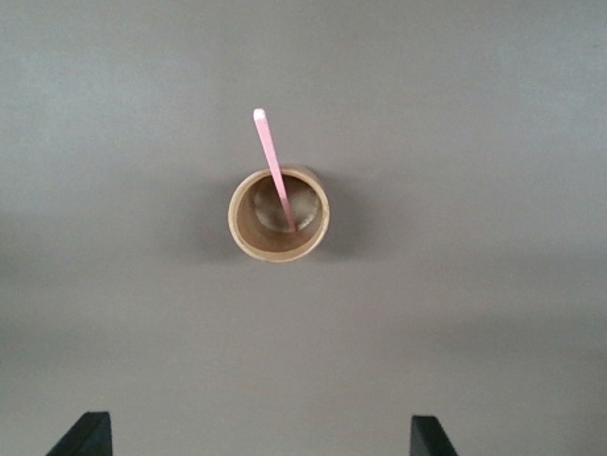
How far does the spot at (194, 291) lie from the point of view of this shot in millimeters? 562
Work out how far the spot at (287, 394) is from the camera's viewpoint. Use millimeters. 578
What depth would a depth sensor at the camera report for the spot at (544, 326) in millimeters? 553
Is the spot at (523, 187) more distant from the camera than 200 mm? Yes.
Using depth, how far is the spot at (544, 326) from the spot at (287, 394) in millimeters? 294
Estimate how far from the lens the spot at (78, 28) is. Use millimeters. 521
Report the point-to-point distance between the spot at (504, 50) and the spot at (523, 187). Use millimeters. 139
The spot at (127, 193) — depth in millimeters? 547
